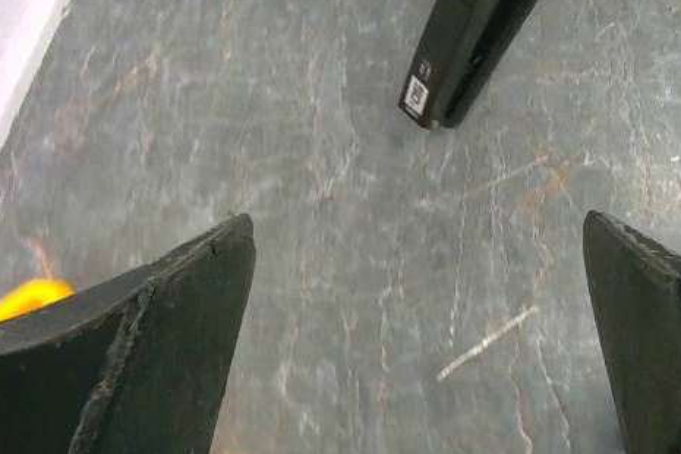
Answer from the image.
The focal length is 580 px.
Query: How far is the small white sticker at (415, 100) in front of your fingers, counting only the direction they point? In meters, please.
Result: 0.15 meters
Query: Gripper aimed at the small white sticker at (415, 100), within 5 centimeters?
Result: no
